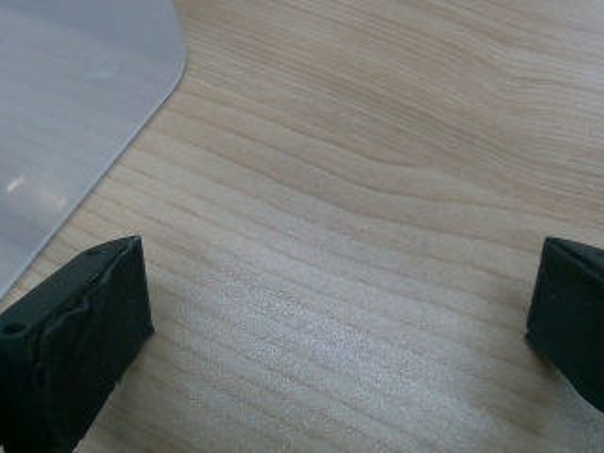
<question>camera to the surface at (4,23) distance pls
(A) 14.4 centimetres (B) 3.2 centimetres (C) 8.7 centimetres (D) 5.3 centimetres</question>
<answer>A</answer>
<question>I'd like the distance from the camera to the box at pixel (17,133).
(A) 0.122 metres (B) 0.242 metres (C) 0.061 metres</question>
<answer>A</answer>
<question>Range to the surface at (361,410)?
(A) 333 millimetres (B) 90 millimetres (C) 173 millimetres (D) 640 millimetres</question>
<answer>B</answer>
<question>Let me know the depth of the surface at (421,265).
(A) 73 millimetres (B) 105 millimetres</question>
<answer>B</answer>
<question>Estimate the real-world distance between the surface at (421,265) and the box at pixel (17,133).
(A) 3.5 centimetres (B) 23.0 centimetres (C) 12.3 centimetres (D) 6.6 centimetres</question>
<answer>C</answer>
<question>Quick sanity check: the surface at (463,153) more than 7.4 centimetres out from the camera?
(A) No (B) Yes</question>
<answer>B</answer>
